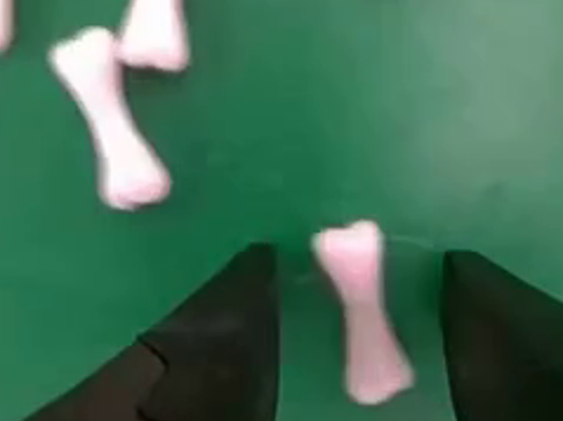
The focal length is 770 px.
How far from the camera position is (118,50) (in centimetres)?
10.6

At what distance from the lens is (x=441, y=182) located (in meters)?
0.109

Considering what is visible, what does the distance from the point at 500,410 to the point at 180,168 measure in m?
0.053

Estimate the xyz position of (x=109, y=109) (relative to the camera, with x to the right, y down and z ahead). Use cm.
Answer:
(-2.4, -1.4, 10.7)

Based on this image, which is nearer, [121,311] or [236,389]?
[236,389]

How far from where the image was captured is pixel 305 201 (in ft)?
0.359

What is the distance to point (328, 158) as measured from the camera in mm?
109

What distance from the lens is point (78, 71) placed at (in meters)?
0.106

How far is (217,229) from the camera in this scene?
0.362ft

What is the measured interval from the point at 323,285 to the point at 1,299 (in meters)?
0.047

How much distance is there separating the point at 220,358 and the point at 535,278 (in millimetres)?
57

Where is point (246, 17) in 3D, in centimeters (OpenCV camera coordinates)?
(-0.5, -2.7, 10.6)

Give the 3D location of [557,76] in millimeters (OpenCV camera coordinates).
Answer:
(39, -19, 107)

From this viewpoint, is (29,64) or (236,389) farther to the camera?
(29,64)

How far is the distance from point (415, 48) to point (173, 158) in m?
0.038

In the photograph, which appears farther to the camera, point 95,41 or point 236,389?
point 95,41

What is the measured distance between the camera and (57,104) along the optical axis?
10.8 centimetres

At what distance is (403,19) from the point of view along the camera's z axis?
4.16 inches

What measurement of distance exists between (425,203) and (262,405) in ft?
0.119

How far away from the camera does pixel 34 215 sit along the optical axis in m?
0.110
